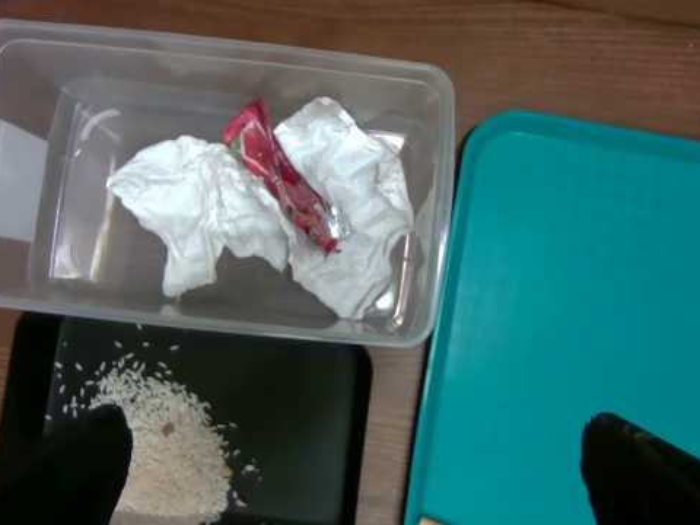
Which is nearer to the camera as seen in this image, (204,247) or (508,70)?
(204,247)

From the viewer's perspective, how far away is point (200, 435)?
38.8 cm

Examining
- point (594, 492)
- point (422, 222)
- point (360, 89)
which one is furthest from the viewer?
point (422, 222)

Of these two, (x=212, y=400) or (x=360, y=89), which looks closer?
(x=360, y=89)

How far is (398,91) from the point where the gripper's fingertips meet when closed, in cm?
28.5

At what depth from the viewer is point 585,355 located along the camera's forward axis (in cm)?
39.6

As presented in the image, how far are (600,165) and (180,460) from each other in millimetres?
434

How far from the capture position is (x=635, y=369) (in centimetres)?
39.5

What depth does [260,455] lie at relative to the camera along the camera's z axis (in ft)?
1.273

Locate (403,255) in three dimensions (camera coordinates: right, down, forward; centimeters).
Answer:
(4.5, -0.5, 39.6)

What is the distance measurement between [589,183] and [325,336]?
0.885ft

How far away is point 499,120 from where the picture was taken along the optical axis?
0.408 metres

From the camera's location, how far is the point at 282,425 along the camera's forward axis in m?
0.390

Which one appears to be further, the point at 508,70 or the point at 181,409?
the point at 508,70

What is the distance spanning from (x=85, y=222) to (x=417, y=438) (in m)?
0.330

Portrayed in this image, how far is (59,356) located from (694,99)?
596 millimetres

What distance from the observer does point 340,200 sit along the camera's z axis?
38.7 centimetres

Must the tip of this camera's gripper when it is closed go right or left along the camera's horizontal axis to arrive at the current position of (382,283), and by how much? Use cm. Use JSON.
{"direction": "right", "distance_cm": 2.6}

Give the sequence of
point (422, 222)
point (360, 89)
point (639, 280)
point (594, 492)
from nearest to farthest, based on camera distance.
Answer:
1. point (594, 492)
2. point (360, 89)
3. point (422, 222)
4. point (639, 280)

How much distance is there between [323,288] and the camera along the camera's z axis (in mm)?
382

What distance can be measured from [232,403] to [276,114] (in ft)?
0.784

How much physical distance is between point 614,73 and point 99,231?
0.472m

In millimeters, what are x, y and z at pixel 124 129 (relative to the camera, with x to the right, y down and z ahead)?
(-194, -115, 410)

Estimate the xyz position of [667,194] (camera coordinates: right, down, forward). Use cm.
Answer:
(27.9, -6.0, 40.8)

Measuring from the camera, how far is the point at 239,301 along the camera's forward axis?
0.399 meters

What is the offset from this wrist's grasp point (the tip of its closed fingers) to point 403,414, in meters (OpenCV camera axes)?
(0.044, 0.093, 0.298)

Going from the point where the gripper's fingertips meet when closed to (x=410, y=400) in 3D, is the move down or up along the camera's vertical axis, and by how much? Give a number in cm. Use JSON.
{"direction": "down", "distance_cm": 8.1}
